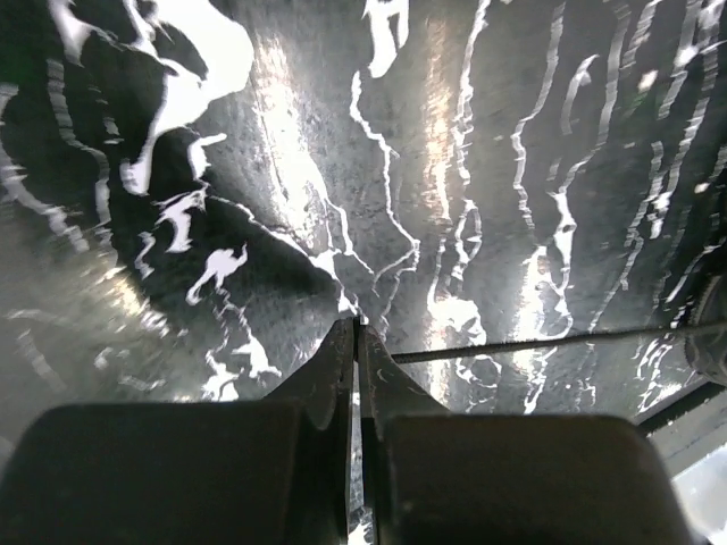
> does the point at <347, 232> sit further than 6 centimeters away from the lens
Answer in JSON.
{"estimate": true}
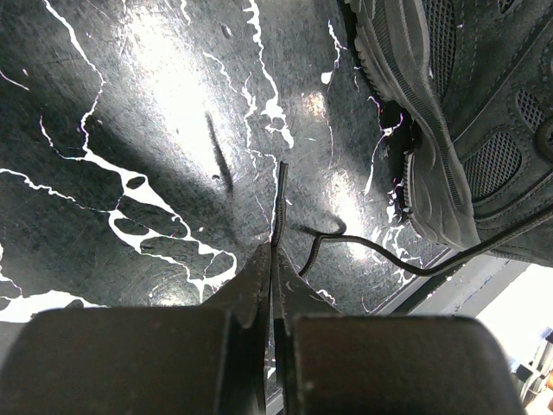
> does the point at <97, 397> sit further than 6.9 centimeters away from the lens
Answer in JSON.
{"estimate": false}
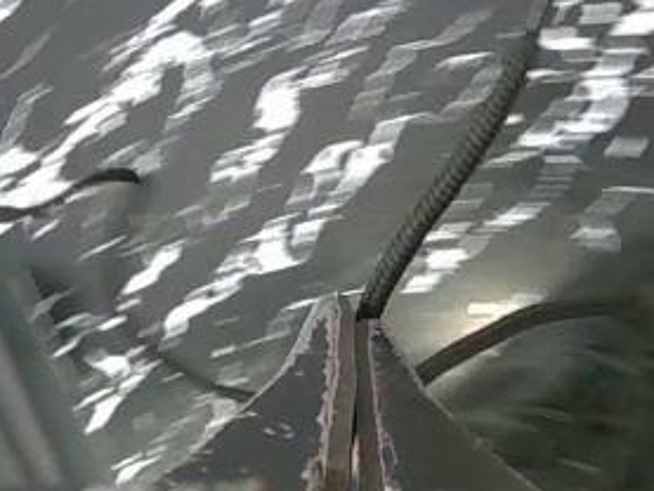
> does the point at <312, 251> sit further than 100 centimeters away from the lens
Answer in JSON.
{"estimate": false}
